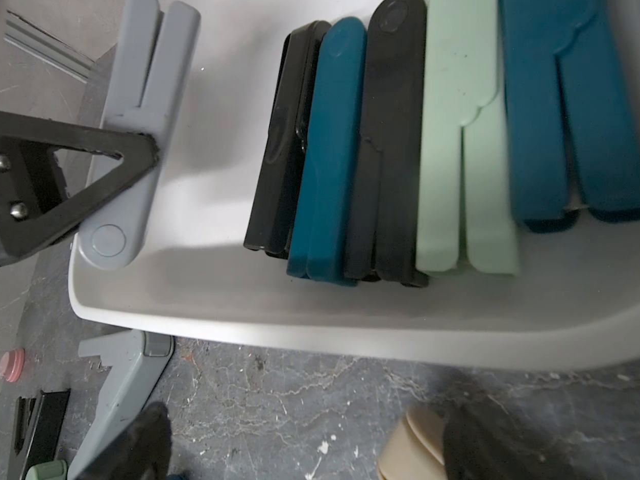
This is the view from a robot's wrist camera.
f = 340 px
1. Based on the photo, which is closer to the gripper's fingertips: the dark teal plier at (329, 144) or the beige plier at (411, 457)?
the beige plier
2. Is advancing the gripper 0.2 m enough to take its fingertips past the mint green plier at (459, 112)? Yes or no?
yes
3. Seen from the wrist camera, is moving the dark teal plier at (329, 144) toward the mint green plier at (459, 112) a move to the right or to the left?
right
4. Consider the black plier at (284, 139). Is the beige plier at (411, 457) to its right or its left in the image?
right
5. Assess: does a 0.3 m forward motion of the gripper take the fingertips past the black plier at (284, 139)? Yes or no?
yes
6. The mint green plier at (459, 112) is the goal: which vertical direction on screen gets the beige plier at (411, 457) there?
up
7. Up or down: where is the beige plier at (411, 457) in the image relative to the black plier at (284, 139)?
down
